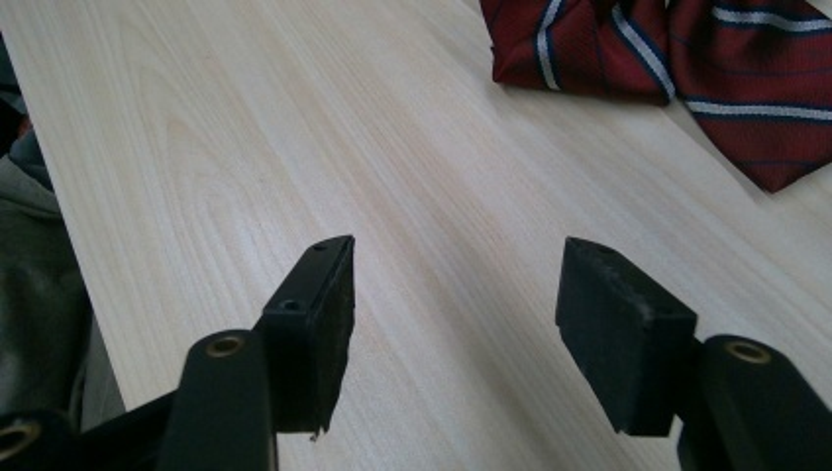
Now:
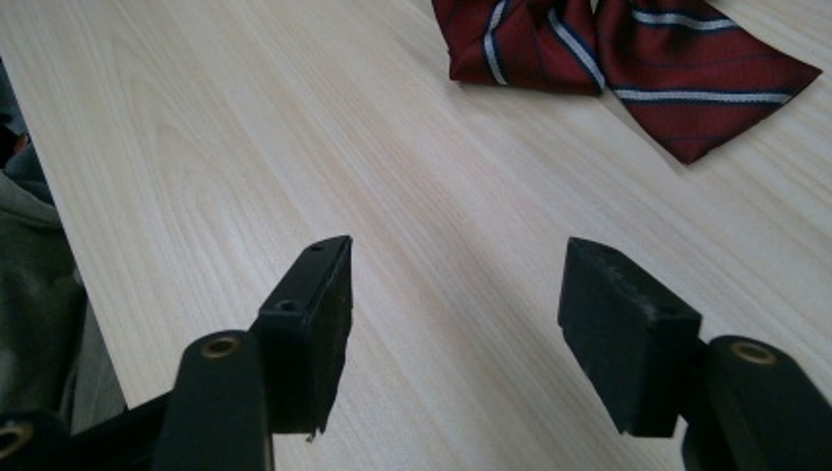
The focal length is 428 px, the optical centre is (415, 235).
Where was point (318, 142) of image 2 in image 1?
[342, 146]
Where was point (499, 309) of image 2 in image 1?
[543, 348]
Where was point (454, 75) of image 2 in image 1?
[498, 77]
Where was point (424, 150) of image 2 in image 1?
[461, 160]
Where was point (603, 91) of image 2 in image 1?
[671, 101]
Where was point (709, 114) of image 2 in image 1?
[800, 135]
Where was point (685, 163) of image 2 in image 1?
[768, 192]
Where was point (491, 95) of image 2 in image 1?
[539, 100]
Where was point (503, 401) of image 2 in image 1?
[545, 454]
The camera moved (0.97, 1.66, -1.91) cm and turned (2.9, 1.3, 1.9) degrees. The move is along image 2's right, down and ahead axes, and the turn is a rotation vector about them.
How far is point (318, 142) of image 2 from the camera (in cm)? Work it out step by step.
Match in image 1: (342, 146)
Lens distortion: small
Without the rotation = (342, 146) rotated by (-2.9, -1.3, -1.9) degrees = (330, 171)
Disparity in y = 171 - 142 = 29 px
Pixels from centre = 171 - 235 = -64 px
Depth = (focal length * move down - pixels from centre * move ahead) / disparity = (428 * 1.66 - (-64) * (-1.91)) / 29 = (710.48 - 122.24) / 29 = 588.24 / 29 = 20.3 cm
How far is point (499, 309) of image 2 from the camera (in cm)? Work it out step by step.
Match in image 1: (543, 348)
Lens distortion: small
Without the rotation = (543, 348) rotated by (-2.9, -1.3, -1.9) degrees = (538, 366)
Disparity in y = 366 - 309 = 57 px
Pixels from centre = 366 - 235 = 131 px
Depth = (focal length * move down - pixels from centre * move ahead) / disparity = (428 * 1.66 - 131 * (-1.91)) / 57 = (710.48 - (-250.21)) / 57 = 960.69 / 57 = 16.9 cm
